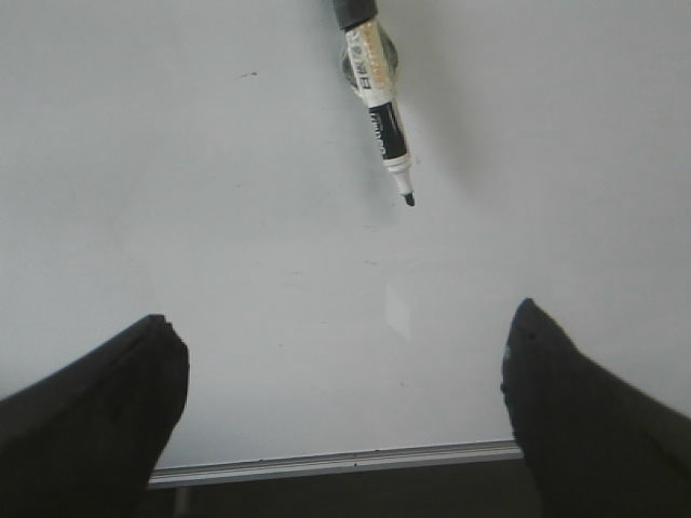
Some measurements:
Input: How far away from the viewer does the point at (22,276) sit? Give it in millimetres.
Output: Its depth is about 325 mm.
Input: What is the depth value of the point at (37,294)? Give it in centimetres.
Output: The camera is 33.0 cm from the point at (37,294).
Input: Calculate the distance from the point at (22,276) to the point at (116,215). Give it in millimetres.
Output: About 74 mm, straight-line.
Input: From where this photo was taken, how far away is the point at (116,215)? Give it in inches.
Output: Somewhere near 12.3 in.
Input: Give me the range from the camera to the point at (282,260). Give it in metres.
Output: Approximately 0.329 m.
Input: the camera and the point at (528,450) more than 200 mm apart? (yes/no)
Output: No
